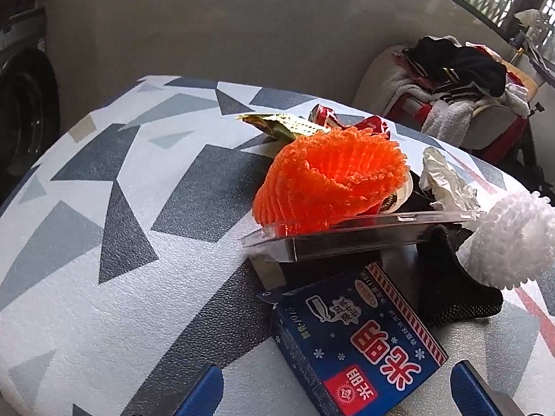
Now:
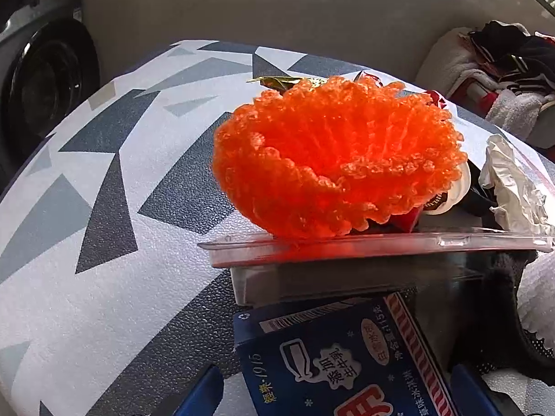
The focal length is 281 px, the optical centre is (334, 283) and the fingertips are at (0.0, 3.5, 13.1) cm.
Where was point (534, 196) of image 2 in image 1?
[465, 191]
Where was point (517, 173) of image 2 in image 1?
[449, 175]
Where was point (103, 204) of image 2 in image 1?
[114, 224]
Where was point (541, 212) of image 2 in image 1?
[473, 202]
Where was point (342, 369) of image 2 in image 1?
[349, 311]
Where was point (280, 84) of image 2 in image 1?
[260, 120]
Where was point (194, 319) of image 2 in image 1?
[221, 306]
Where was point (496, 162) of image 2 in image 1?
[432, 168]
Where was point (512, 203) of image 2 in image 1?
[447, 198]
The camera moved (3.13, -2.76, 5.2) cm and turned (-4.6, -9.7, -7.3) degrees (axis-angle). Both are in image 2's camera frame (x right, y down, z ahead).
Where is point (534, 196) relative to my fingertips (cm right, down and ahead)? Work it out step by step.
Same point in image 1: (465, 191)
Lens distortion: too large to triangulate
Estimated depth ≈ 21.4 cm
Right of the camera ≈ 19.6 cm
Down from the camera ≈ -8.5 cm
From the fingertips = (right, down, depth) - fingertips = (19.6, -8.5, 21.4) - (0.0, 3.5, 13.1) = (19.6, -12.0, 8.3) cm
Is that point where the fingertips would close? no
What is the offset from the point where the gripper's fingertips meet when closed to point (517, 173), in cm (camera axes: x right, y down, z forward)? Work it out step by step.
Same point in image 1: (449, 175)
Lens distortion: too large to triangulate
Estimated depth ≈ 18.8 cm
Right of the camera ≈ 15.5 cm
Down from the camera ≈ -9.3 cm
From the fingertips = (right, down, depth) - fingertips = (15.5, -9.3, 18.8) - (0.0, 3.5, 13.1) = (15.5, -12.8, 5.7) cm
Is that point where the fingertips would close? no
